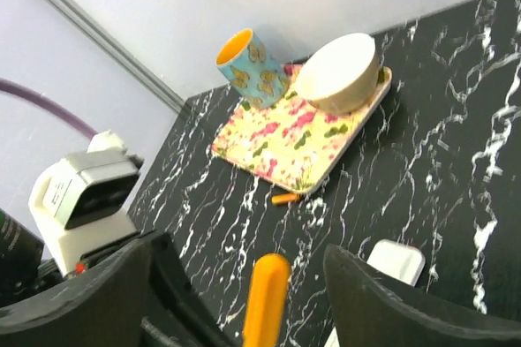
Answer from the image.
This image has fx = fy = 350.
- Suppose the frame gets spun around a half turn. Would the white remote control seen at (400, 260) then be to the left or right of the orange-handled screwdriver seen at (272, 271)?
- Left
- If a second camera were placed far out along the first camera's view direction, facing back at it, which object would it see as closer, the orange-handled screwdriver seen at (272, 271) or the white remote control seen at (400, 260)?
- The white remote control
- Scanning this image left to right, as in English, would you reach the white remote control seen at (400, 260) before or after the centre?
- After
